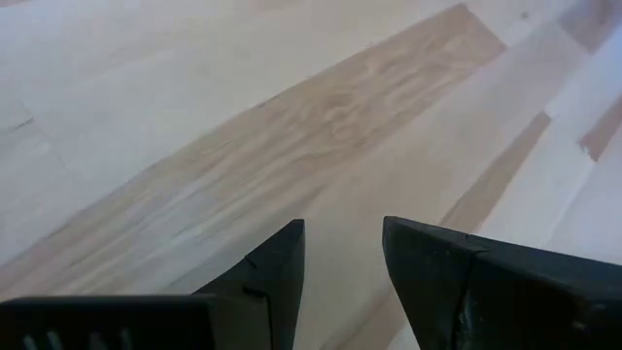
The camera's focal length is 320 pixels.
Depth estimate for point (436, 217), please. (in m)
0.135 metres
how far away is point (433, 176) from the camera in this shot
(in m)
0.144 metres
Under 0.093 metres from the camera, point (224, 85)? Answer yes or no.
no
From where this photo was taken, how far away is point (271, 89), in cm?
14.3 centimetres
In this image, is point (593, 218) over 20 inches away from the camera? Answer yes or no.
no
